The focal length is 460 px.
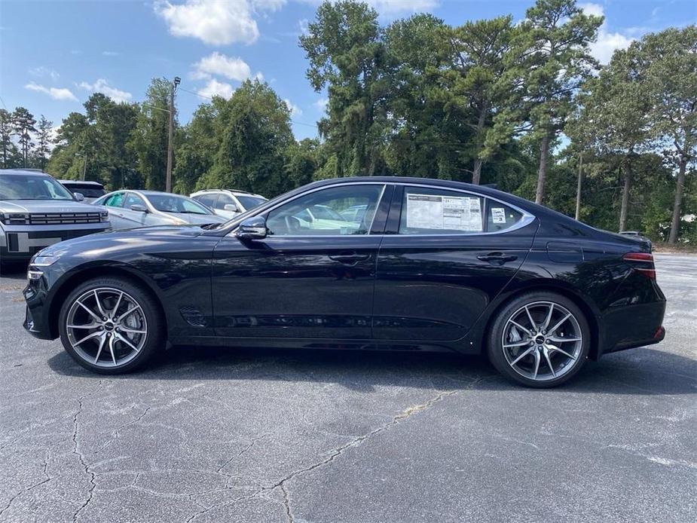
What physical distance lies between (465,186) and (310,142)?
46253 mm

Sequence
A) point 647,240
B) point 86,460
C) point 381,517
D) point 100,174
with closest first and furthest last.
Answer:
point 381,517
point 86,460
point 647,240
point 100,174

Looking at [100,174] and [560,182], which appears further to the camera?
[100,174]

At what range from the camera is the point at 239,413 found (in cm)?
304

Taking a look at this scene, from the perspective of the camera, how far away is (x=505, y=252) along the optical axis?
3.50 metres

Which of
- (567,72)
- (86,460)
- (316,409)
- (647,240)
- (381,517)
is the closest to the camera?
(381,517)

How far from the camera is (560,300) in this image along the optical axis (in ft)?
11.6

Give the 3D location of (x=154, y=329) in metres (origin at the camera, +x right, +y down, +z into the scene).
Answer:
(-1.52, 0.53, 3.58)

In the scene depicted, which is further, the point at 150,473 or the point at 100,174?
the point at 100,174

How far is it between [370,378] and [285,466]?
1.33 metres

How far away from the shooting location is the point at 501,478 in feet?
7.86

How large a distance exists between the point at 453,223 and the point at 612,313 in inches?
54.2

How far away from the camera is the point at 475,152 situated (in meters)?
36.5

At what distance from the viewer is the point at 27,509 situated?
2064 mm

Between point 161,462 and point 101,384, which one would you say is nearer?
point 161,462

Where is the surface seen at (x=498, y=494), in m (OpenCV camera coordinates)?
(0.74, 1.15, 2.27)

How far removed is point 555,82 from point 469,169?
10005 millimetres

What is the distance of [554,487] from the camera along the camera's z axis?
233cm

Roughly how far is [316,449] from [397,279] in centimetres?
138

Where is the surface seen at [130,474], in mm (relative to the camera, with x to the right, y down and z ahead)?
(-1116, 1091, 2350)

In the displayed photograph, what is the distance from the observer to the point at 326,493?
7.36 feet

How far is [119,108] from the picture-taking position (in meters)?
68.4

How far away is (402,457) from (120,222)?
10019 mm
